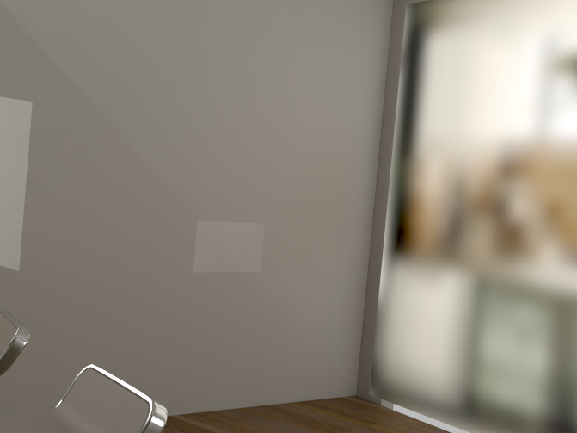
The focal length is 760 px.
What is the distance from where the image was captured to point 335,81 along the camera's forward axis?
4940 millimetres

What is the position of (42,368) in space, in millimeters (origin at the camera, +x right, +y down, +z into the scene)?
(-1247, 773, 3980)

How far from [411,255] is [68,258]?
6.88ft

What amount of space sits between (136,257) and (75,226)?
1.26 ft

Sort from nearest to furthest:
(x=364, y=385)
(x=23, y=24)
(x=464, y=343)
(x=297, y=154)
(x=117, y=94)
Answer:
(x=23, y=24), (x=117, y=94), (x=464, y=343), (x=297, y=154), (x=364, y=385)

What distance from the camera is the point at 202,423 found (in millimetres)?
4328

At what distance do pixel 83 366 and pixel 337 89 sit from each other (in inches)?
90.3

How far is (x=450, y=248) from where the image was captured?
4.59 meters

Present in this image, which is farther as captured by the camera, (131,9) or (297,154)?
(297,154)

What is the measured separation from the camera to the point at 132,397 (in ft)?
5.33

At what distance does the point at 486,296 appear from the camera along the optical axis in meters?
4.34

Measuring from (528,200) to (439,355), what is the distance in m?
1.12

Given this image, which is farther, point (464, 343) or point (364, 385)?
point (364, 385)

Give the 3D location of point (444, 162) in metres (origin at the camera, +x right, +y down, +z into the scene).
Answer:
(0.97, -0.34, 4.67)

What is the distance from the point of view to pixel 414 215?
15.9 ft

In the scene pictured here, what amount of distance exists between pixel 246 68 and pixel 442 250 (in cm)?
162

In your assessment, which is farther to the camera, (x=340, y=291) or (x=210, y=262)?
(x=340, y=291)

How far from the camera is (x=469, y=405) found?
4.39m

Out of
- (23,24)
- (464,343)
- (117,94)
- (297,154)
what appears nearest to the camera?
(23,24)

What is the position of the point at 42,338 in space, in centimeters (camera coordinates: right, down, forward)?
(-124, 62, 397)

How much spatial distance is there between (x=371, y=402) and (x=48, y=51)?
2.96 m

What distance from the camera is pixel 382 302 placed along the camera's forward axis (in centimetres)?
505

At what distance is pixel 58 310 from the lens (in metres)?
4.00
